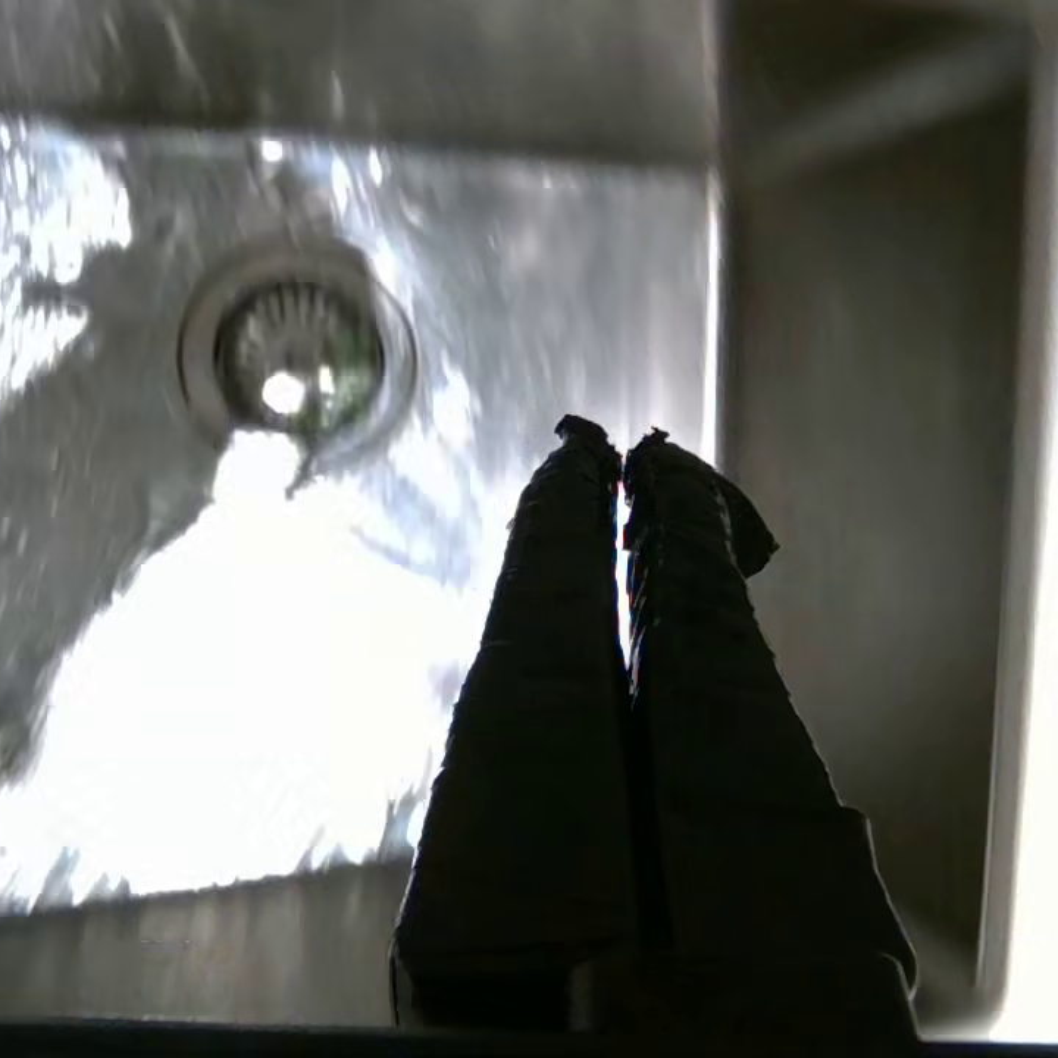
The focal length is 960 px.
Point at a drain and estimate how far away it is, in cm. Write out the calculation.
Position in the image: (299, 340)
Edges: (193, 305), (408, 388)
Size in the image = √((408 - 193)² + (388 - 305)²) = 230 px
True size ≈ 11.2 cm
Distance = focal length · true size / size in the image = 960 · 11.2 / 230 = 46.7 cm
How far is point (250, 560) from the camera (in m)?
0.492
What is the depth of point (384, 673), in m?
0.521
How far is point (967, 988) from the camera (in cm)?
40.2
